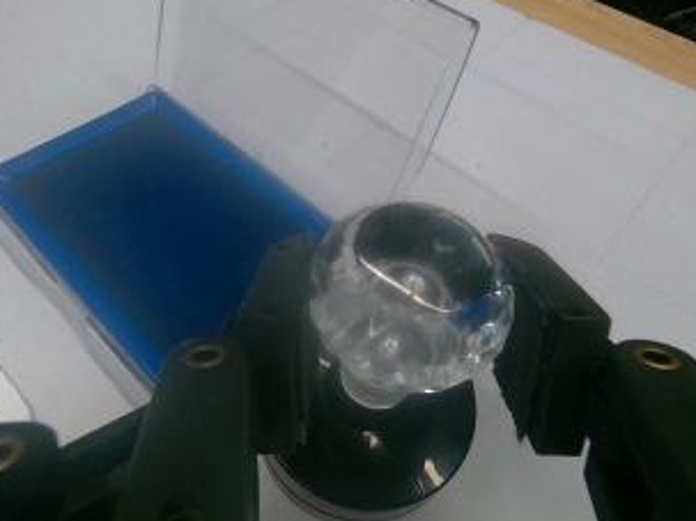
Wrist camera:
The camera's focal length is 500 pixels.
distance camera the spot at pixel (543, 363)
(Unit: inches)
approximately 3.0 in

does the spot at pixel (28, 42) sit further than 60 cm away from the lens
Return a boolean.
false

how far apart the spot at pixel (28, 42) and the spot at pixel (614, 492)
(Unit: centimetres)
approximately 33.6 cm

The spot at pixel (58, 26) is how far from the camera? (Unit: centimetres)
approximately 28.8 cm

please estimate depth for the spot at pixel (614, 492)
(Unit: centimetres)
approximately 6.4 cm

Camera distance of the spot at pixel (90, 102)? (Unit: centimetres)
approximately 25.1 cm

